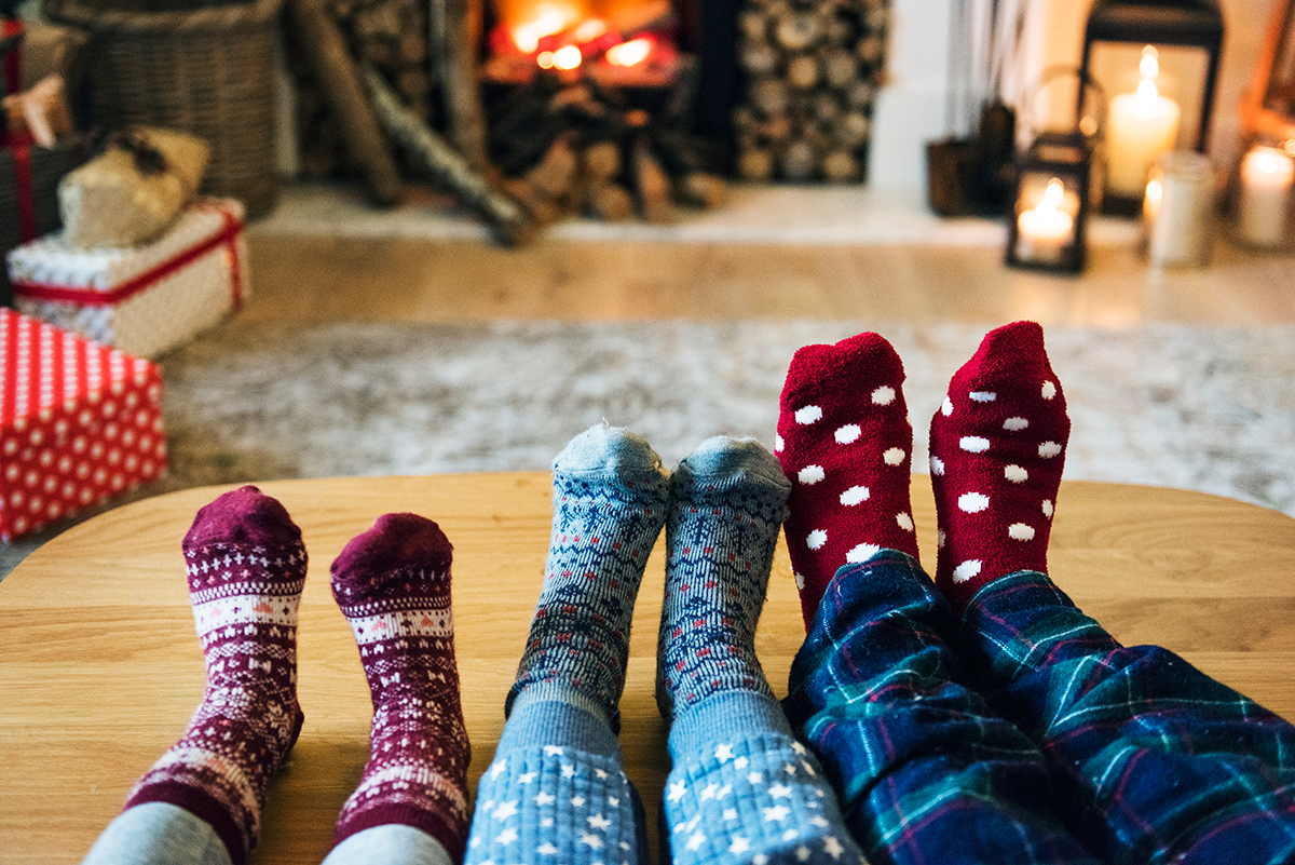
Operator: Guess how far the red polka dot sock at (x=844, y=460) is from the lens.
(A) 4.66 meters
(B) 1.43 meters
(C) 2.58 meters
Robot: (B)
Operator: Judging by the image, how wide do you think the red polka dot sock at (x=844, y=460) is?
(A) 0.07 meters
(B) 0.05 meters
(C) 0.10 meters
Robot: (C)
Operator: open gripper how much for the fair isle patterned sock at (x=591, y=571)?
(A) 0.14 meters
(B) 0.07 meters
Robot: (B)
